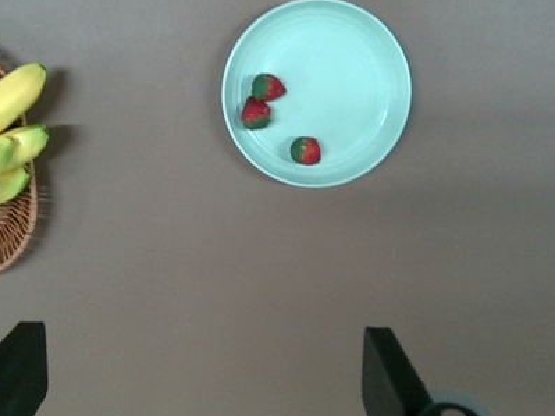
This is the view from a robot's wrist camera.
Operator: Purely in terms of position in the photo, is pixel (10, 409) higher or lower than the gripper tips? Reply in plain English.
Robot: In the photo, pixel (10, 409) appears lower than the gripper tips.
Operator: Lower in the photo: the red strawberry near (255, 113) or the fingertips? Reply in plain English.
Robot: The fingertips are lower in the photo.
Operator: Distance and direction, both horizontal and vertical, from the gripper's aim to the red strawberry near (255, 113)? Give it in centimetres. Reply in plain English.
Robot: Depth aside, aligning with the red strawberry near (255, 113) needs a move of 2.6 cm to the right and 6.9 cm up.
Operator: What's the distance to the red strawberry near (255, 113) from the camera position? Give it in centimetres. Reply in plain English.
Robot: By my estimate, the red strawberry near (255, 113) is 56.8 cm from the camera.
